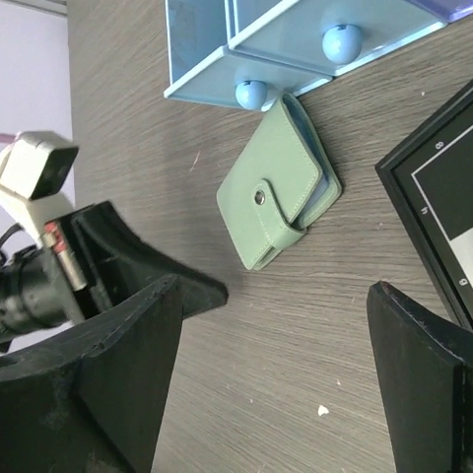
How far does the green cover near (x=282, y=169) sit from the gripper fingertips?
130 millimeters
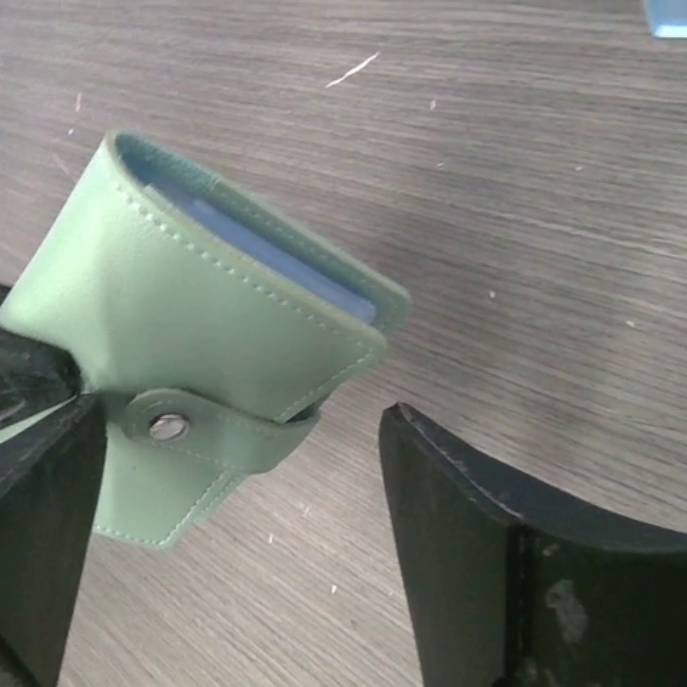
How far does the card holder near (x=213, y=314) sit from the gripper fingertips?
32 millimeters
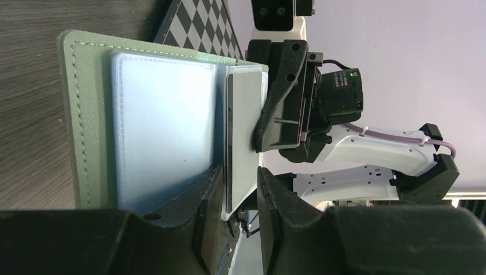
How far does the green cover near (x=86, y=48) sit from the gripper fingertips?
97 millimeters
